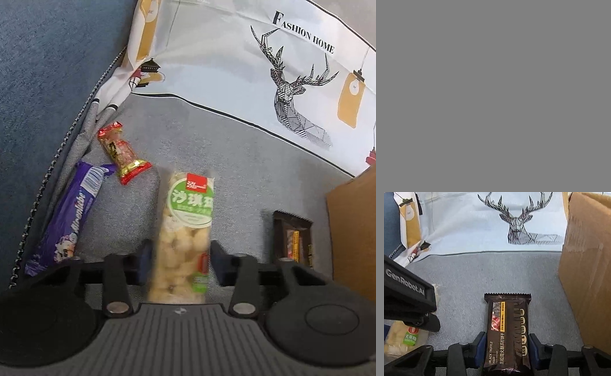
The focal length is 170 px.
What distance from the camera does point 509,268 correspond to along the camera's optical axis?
26.2cm

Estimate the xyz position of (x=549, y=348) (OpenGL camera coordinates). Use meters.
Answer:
(0.031, -0.038, -0.091)

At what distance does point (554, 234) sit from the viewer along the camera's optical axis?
354 millimetres

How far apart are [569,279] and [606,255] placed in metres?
0.088

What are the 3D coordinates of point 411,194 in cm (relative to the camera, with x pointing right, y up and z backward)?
(-20.1, 21.0, -31.6)

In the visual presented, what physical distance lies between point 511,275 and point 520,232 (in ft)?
0.546

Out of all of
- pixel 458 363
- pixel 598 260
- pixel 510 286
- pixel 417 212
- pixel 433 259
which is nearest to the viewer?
pixel 458 363

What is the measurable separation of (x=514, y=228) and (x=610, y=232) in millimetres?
297

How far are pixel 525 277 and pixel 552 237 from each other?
0.527ft

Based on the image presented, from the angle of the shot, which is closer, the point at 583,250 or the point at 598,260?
the point at 598,260

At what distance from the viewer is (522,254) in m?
0.292

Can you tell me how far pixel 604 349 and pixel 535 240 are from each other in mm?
268

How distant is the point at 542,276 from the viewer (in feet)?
0.789

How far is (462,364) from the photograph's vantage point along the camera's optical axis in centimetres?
7.1

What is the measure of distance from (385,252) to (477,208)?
0.232 metres

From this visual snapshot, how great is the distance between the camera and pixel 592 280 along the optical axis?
0.454 feet

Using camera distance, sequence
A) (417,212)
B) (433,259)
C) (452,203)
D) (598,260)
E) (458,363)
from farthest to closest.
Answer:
(452,203) → (417,212) → (433,259) → (598,260) → (458,363)

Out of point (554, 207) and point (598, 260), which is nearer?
point (598, 260)

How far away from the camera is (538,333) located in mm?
167

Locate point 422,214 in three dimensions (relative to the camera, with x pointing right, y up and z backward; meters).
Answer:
(-0.203, 0.190, -0.399)

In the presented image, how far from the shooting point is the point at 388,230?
0.910 ft

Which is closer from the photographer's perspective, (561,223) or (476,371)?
(476,371)

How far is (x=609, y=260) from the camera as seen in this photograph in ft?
0.352
